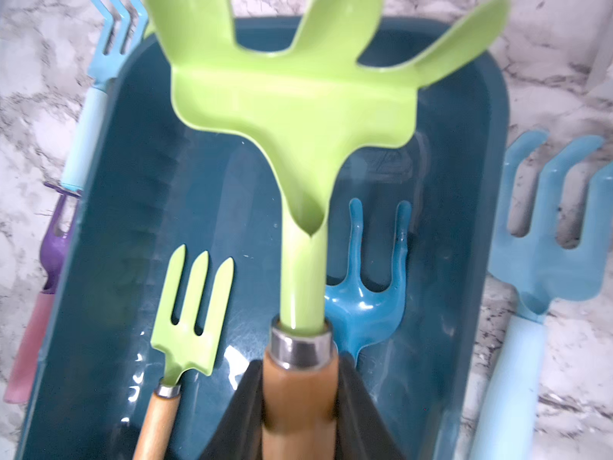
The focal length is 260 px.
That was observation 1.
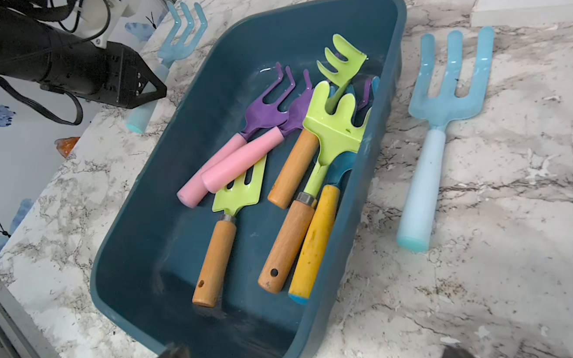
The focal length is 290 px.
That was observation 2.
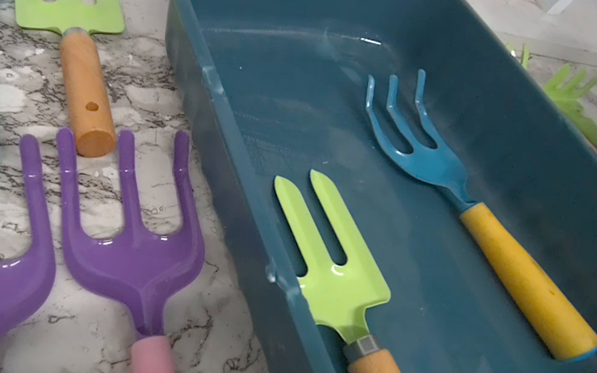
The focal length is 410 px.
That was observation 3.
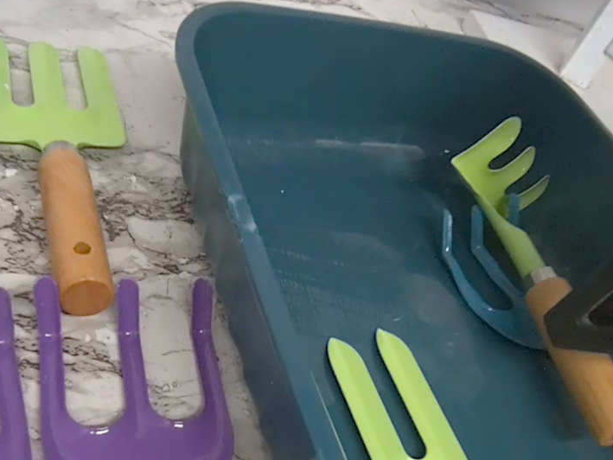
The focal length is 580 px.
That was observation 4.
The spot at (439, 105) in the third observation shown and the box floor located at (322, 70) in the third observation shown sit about ten centimetres from each other.
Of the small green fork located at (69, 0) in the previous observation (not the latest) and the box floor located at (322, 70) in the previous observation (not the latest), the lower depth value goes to the small green fork.
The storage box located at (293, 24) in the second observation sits thirty-six centimetres from the camera.
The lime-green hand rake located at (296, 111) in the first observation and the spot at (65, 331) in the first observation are twenty-two centimetres apart.
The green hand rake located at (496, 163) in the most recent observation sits thirty-eight centimetres from the camera.
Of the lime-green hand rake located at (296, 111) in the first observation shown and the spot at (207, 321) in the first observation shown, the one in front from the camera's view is the lime-green hand rake located at (296, 111) in the first observation shown.
